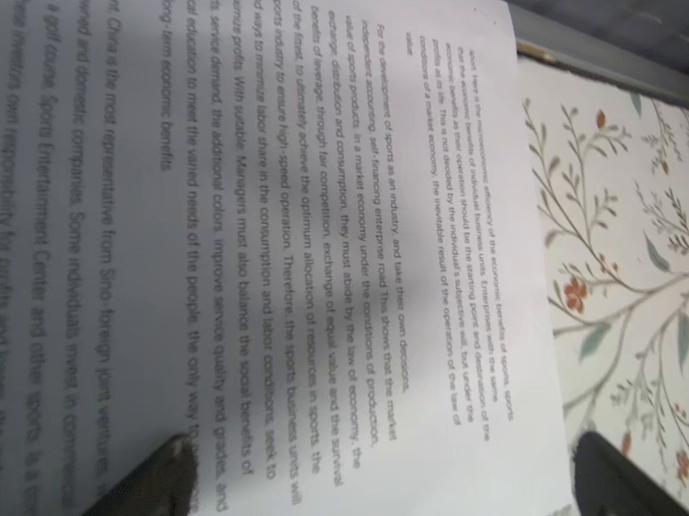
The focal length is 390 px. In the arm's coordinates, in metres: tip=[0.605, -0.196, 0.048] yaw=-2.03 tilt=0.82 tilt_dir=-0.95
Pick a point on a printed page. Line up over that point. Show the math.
Printed page: at (181, 181)
Where the gripper would land: (339, 434)
Gap right in the image ≈ -0.049 m
Gap up in the image ≈ 0.066 m
Image right, in the arm's axes = (cos(yaw), sin(yaw)) = (cos(-2.03), sin(-2.03)) = (-0.443, -0.896)
Image up, in the arm's axes = (-sin(yaw), cos(yaw)) = (0.896, -0.443)
Move = gap right × image right + gap up × image up = -0.049 × (-0.443, -0.896) + 0.066 × (0.896, -0.443) = (0.081, 0.015) m
Goal = tip + move = (0.605, -0.196) + (0.081, 0.015) = (0.686, -0.181) m
Distance to move = √(0.081² + 0.015²) = 0.082 m
Lined up to begin with (within 0.02 m)? 0.082 ≥ 0.02, so no
